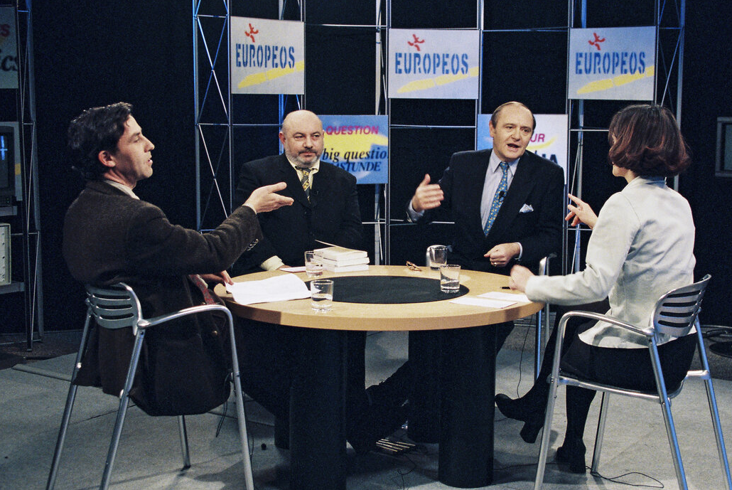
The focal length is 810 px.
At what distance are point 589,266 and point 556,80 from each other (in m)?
3.83

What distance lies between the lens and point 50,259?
5849mm

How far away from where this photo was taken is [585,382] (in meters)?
2.79

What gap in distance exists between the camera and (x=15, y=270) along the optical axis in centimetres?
582

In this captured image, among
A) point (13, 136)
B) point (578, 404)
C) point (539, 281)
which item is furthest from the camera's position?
point (13, 136)

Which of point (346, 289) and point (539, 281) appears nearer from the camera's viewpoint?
point (539, 281)

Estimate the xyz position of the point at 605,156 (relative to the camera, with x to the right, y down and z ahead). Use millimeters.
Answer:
(1876, -697, 6283)

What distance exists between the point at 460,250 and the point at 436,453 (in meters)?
1.12

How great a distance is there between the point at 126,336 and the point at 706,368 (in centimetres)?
204

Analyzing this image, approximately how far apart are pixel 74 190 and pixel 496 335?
376cm

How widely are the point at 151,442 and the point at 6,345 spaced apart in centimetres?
242

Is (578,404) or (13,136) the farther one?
(13,136)

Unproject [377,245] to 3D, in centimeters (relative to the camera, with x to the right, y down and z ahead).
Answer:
(9, 0, 627)

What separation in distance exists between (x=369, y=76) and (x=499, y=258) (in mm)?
3104

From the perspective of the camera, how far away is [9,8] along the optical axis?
5.41m

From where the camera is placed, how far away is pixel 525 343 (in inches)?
220

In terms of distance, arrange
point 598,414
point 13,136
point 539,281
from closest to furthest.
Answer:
1. point 539,281
2. point 598,414
3. point 13,136

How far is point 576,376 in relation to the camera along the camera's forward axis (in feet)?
9.32

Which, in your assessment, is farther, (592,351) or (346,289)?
(346,289)

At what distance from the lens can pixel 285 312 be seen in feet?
9.13

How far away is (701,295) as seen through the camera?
2.66m

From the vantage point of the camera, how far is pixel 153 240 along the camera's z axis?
2649mm

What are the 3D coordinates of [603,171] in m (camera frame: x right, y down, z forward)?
(1.85, -0.57, 6.22)
